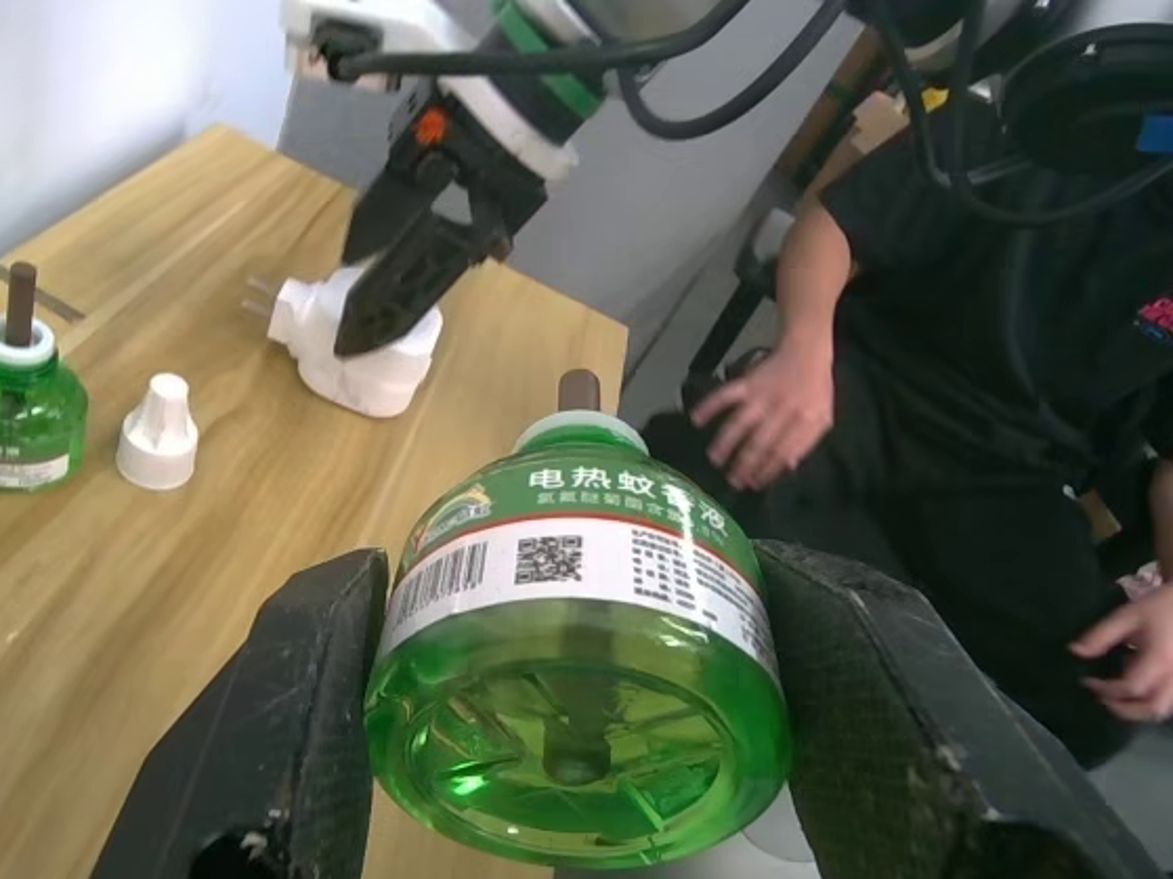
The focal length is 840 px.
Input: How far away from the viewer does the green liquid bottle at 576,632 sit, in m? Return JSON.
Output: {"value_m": 0.071}
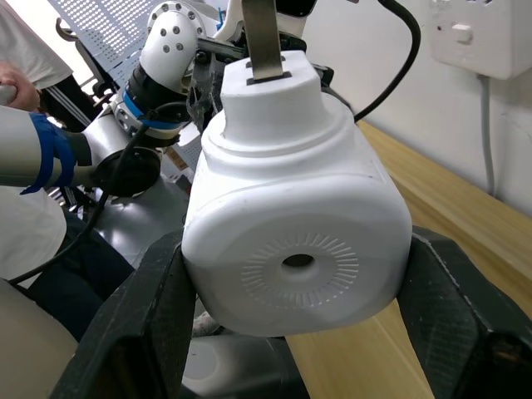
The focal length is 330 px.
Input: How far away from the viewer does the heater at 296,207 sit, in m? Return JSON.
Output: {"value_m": 0.069}
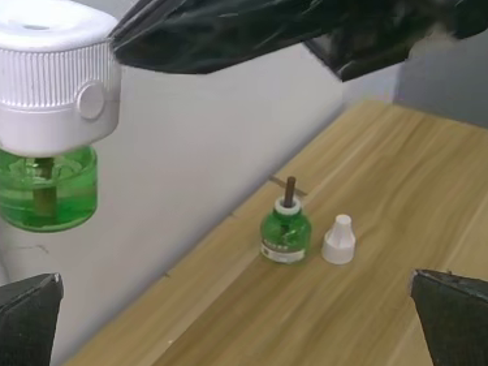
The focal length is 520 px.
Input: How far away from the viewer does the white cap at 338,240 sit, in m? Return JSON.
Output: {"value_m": 0.425}
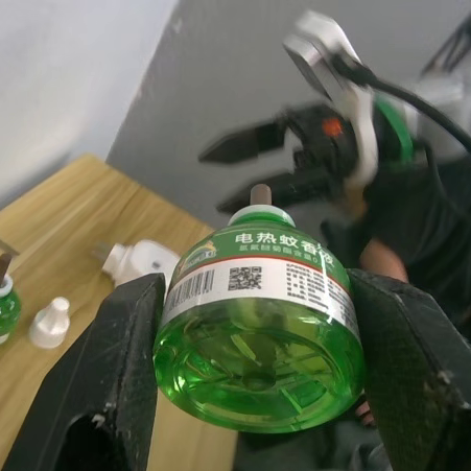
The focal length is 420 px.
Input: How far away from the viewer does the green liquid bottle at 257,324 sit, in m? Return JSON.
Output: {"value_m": 0.074}
